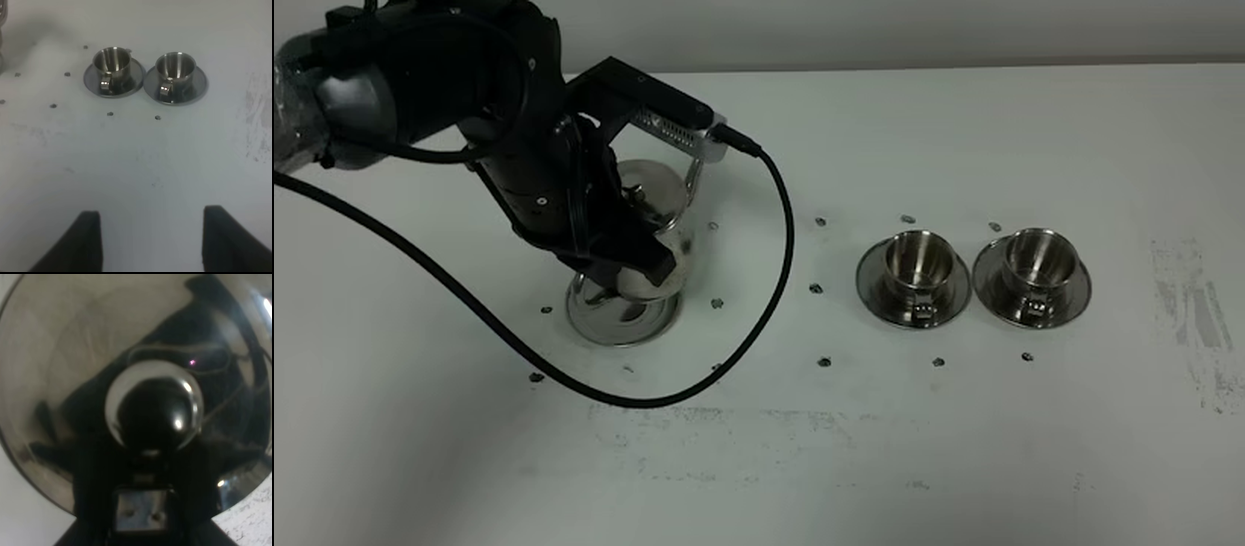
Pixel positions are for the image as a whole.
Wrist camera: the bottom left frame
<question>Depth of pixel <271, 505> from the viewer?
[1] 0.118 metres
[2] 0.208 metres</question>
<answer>[2]</answer>
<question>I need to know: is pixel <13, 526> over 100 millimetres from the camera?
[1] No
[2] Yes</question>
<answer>[2]</answer>
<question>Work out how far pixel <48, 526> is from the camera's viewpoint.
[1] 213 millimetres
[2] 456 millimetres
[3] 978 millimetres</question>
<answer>[1]</answer>
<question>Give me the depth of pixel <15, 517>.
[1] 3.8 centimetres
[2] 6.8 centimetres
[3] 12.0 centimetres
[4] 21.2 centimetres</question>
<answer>[4]</answer>
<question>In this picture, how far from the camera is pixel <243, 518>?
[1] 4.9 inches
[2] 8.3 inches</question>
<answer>[2]</answer>
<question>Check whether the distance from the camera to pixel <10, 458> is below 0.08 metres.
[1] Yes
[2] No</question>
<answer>[2]</answer>
